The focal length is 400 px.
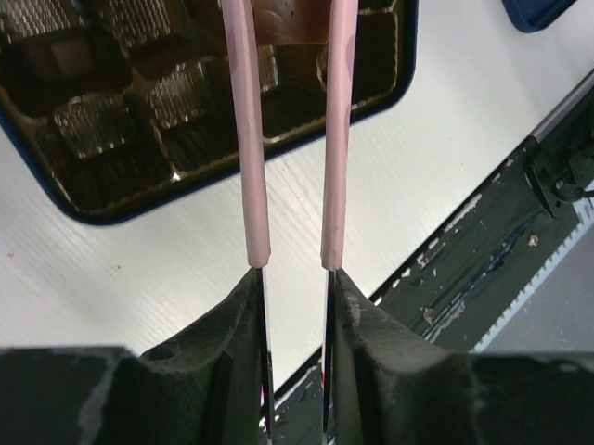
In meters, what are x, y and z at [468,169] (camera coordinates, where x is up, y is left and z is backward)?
(0.044, -0.141, -0.329)

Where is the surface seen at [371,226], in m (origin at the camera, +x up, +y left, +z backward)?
(-0.003, -0.056, -0.301)

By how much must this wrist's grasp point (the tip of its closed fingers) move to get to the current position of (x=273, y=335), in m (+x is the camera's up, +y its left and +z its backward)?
(-0.061, 0.017, -0.135)

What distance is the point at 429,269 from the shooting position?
33.0 cm

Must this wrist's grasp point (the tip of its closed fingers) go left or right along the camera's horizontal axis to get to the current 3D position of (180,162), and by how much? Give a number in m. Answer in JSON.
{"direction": "left", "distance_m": 0.055}

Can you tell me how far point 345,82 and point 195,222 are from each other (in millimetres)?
171

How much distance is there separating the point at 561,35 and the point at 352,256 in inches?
10.78

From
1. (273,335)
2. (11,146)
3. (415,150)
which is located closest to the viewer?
(11,146)

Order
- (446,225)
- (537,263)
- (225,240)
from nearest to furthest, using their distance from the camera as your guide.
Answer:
1. (225,240)
2. (446,225)
3. (537,263)

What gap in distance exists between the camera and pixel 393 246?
0.312 m

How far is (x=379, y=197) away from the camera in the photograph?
0.300m

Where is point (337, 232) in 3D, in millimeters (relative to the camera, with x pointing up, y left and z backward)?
(-3, -12, -116)

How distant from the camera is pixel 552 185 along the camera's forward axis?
361 mm

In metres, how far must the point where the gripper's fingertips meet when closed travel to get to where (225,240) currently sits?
0.119

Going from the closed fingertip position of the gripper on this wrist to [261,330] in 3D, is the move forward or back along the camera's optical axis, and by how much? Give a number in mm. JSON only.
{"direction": "back", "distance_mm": 37}

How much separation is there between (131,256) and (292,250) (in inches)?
4.08

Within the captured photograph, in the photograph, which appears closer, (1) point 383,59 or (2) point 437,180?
(1) point 383,59

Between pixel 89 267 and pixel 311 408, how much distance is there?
19.0cm

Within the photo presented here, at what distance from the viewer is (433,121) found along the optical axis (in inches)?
12.11

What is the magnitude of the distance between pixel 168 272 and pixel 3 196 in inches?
3.72

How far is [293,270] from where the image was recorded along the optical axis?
11.09 inches

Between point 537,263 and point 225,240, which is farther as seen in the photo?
point 537,263

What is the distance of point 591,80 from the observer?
36.9cm

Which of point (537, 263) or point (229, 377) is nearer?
point (229, 377)

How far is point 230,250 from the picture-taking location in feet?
0.858

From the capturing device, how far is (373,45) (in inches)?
8.14

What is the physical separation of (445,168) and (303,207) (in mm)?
127
